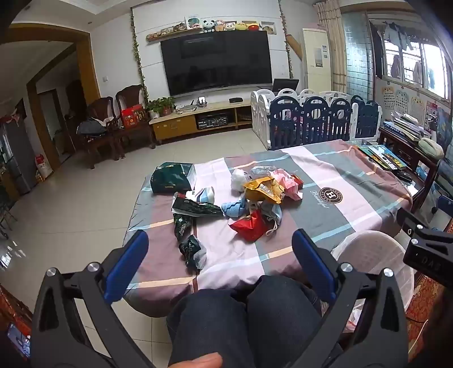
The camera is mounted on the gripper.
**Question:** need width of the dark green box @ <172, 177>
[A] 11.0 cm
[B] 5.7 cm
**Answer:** A

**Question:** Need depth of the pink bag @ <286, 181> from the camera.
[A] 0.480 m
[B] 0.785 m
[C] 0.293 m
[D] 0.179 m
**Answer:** A

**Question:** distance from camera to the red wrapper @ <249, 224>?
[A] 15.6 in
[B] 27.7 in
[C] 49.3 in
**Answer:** A

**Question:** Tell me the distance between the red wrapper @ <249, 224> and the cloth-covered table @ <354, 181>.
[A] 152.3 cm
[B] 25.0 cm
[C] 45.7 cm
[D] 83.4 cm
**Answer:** C

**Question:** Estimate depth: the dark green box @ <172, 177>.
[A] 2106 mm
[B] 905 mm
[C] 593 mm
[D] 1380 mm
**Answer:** C

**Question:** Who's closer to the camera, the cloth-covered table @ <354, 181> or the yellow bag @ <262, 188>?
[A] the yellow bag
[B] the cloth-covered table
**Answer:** A

